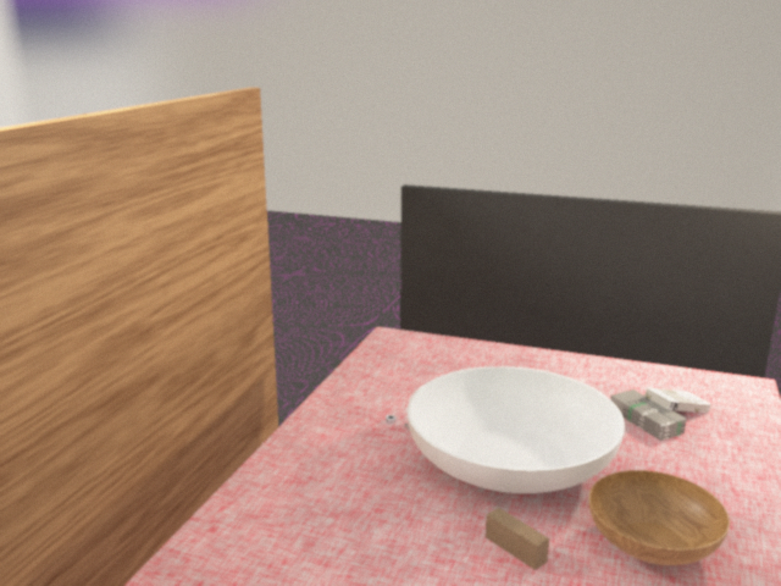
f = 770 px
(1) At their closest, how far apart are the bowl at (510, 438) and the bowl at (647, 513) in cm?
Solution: 0.9 cm
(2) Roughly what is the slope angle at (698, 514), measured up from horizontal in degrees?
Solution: 48°
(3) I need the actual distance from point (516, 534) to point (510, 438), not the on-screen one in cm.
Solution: 22.5 cm
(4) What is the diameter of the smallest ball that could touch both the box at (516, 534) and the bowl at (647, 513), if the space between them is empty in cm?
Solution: 5.1 cm
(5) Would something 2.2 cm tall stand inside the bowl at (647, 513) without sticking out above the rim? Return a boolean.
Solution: true
